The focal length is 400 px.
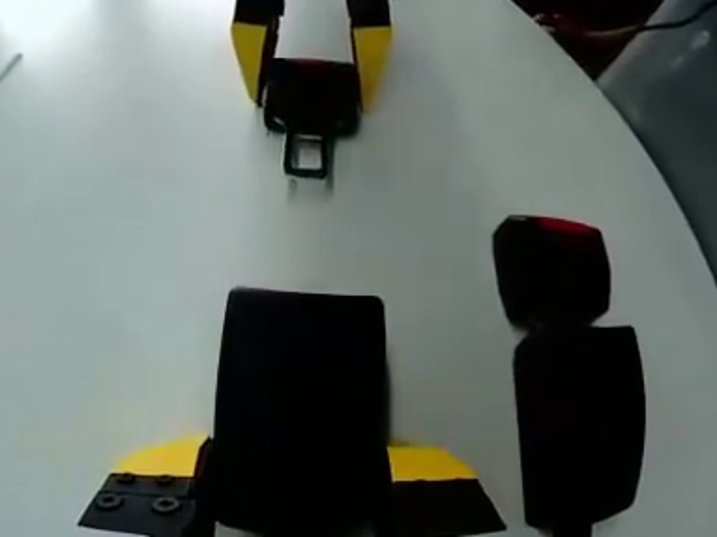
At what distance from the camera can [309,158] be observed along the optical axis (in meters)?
0.197

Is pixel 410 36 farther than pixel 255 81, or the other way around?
pixel 410 36

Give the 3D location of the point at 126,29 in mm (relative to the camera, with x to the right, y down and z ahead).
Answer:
(-201, -219, 264)

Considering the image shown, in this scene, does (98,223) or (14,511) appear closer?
(14,511)

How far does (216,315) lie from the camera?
14.8 centimetres

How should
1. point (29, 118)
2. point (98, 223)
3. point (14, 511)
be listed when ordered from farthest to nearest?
point (29, 118)
point (98, 223)
point (14, 511)

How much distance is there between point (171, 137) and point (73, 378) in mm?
140

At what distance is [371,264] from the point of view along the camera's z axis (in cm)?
17.0

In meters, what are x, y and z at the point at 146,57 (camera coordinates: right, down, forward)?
(-0.155, -0.163, 0.239)

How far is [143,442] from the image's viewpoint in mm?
118

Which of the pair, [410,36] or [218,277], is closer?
[218,277]

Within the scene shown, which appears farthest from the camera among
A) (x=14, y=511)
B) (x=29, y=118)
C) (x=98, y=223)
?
(x=29, y=118)

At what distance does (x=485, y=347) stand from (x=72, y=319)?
175mm

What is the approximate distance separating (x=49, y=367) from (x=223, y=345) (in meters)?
0.089

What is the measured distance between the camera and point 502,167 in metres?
0.217

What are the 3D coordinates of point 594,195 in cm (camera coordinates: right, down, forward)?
(15.4, -4.4, 22.0)

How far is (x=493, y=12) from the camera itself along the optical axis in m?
0.364

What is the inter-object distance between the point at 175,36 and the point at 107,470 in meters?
0.311

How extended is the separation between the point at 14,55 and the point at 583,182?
1.689ft

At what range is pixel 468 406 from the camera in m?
0.144

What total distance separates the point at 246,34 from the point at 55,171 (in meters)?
0.135

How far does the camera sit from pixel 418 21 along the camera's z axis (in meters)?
0.312

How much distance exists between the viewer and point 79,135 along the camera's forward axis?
18.9 centimetres
